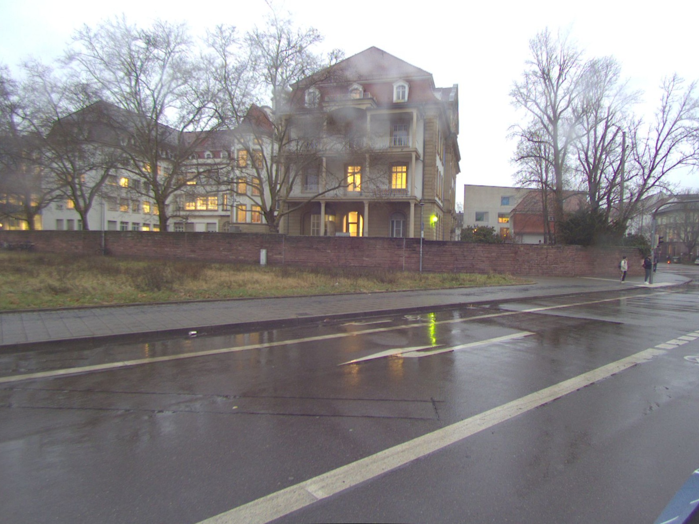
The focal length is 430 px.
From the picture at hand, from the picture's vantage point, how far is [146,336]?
7.88 m

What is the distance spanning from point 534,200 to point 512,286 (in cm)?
4664

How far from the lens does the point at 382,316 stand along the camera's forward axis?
1119cm

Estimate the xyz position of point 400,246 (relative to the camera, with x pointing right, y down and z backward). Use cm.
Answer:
(367, -105, -3061)

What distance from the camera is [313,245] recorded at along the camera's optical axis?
32295mm

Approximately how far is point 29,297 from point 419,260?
23986mm

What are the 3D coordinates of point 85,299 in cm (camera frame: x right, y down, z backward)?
(-605, 84, -1014)

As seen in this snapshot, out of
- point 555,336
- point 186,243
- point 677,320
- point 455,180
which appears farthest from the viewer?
point 455,180

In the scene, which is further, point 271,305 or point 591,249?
point 591,249

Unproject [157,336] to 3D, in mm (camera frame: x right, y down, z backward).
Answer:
(-3446, 1286, -7888)

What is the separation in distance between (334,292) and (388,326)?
5014 mm

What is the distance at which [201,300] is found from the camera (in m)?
11.4

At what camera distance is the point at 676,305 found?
14.6 metres

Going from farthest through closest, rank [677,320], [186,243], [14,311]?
[186,243] > [677,320] > [14,311]

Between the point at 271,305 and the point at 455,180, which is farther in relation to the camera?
the point at 455,180

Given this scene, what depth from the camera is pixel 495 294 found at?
16039mm

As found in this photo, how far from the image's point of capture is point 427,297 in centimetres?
1430

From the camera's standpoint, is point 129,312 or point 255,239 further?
point 255,239

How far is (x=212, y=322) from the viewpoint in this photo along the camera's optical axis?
8.76 meters

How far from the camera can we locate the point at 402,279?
732 inches

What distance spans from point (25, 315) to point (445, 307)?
33.4 feet

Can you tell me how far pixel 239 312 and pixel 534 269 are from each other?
26.2 meters

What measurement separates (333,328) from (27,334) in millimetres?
5256
